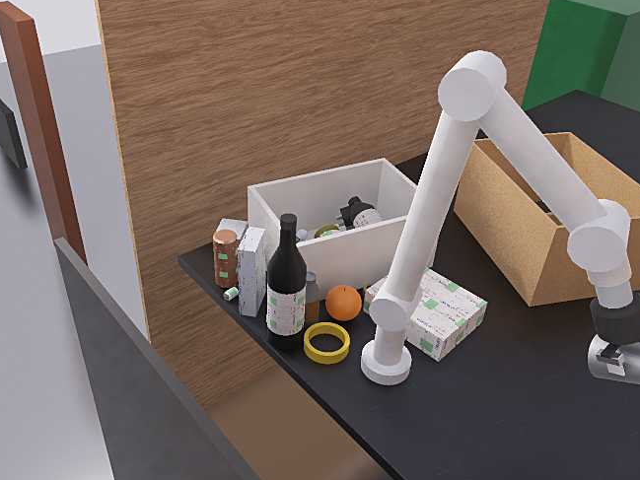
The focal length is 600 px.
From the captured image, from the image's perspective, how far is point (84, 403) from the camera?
7.256ft

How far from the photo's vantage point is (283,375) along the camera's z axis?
237.7 centimetres

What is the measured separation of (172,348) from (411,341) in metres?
0.974

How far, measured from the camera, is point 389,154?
2.213 metres

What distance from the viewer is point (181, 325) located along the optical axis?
1.920 meters

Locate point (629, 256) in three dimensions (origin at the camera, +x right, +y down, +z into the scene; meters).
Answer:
(0.697, 0.038, 1.358)

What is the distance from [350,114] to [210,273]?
32.64 inches

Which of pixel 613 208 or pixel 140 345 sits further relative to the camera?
pixel 140 345

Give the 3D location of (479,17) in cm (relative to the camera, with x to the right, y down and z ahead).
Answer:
(58.4, -81.4, 217.1)

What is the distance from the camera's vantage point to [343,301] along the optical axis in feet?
4.117

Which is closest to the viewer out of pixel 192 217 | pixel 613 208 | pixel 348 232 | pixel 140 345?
pixel 613 208

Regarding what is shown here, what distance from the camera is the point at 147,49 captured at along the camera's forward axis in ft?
4.510

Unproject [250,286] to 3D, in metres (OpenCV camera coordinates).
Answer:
(-0.144, 0.097, 1.242)

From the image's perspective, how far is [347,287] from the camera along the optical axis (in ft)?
4.207

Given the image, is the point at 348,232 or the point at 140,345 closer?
the point at 140,345

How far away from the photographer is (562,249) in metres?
1.285

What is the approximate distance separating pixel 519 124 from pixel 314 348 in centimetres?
61.0

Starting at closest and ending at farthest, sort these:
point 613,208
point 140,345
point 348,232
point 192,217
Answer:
point 613,208 < point 140,345 < point 348,232 < point 192,217

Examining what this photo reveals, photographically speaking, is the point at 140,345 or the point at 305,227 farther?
the point at 305,227

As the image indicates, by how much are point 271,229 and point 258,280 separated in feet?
0.407

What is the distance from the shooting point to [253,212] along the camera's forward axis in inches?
55.23

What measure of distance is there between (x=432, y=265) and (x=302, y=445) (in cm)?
99.8

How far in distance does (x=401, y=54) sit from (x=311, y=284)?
1.086 meters
